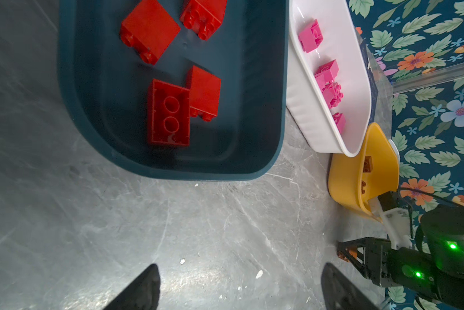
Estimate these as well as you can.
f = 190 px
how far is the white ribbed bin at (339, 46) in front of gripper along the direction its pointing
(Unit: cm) Approximately 31.7 centimetres.
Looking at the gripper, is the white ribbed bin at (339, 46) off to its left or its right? Right.
